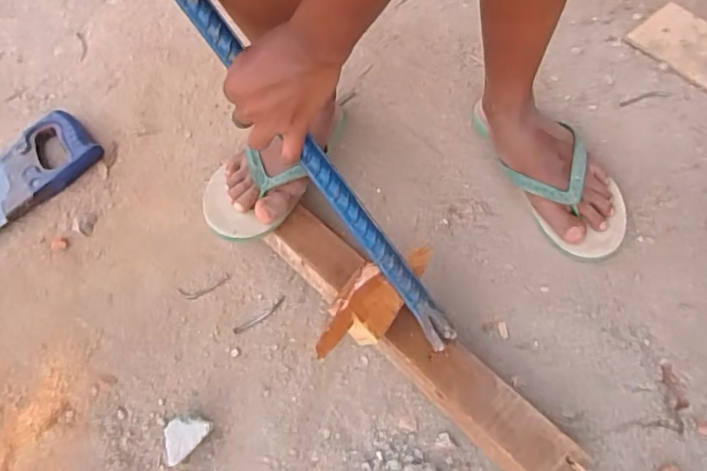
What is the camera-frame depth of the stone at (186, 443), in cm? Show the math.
Opposite edges: (209, 421), (167, 466)
Physical span across the view ≈ 6.4 cm
Span in the image = √((209 - 167)² + (466 - 421)²) = 62 px
Focal length ≈ 560 px
Distance = focal length · physical span / span in the image = 560 · 6.4 / 62 = 57.8 cm
